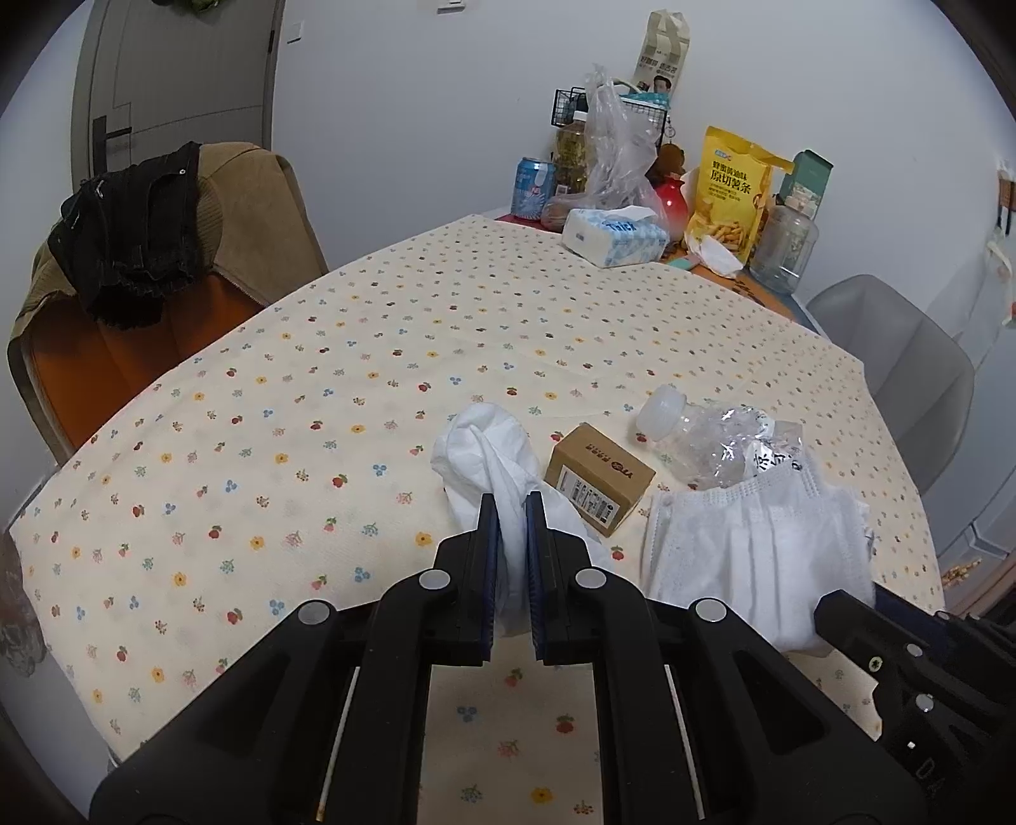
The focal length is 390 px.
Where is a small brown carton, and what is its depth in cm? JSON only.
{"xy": [597, 474], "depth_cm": 17.3}
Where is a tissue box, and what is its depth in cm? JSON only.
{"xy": [615, 236], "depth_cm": 45.2}
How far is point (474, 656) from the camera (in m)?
0.07
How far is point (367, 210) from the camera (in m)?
1.19
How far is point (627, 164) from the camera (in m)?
0.56
